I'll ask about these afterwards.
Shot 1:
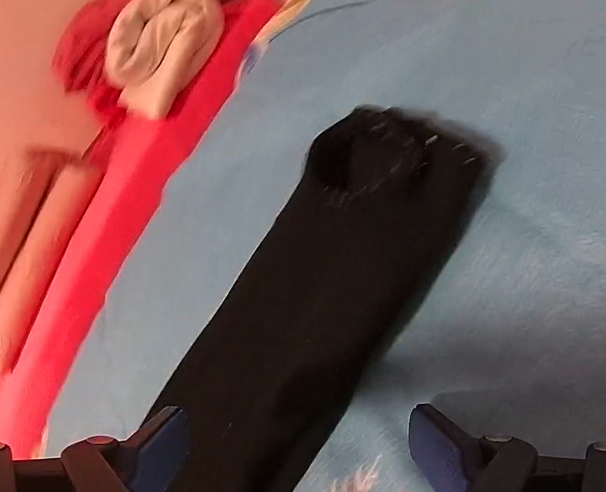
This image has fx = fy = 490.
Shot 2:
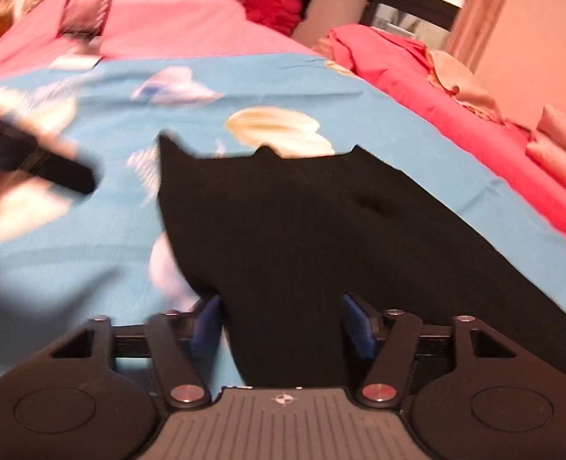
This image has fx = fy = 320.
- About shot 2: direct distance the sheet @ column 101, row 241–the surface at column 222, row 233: 69 mm.
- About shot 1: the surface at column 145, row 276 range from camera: 382 mm.
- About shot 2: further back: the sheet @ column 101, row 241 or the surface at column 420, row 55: The surface at column 420, row 55.
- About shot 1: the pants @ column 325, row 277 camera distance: 202 mm.
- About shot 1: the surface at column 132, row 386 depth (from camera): 313 mm.
